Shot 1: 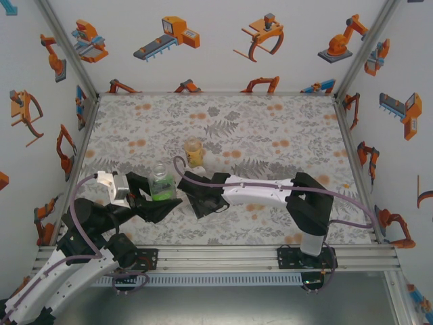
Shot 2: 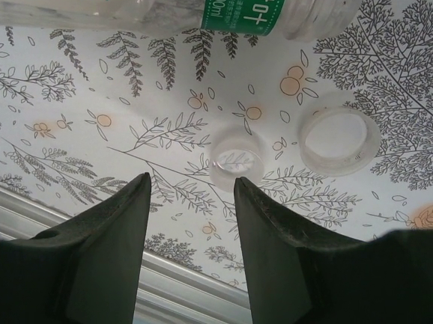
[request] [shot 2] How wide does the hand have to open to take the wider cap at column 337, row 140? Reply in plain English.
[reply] 4.6 centimeters, roughly.
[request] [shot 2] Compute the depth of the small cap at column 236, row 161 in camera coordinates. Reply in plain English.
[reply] 18.5 centimeters from the camera.
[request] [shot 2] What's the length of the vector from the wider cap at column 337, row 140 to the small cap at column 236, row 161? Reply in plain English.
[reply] Around 5.9 centimeters, point to point.
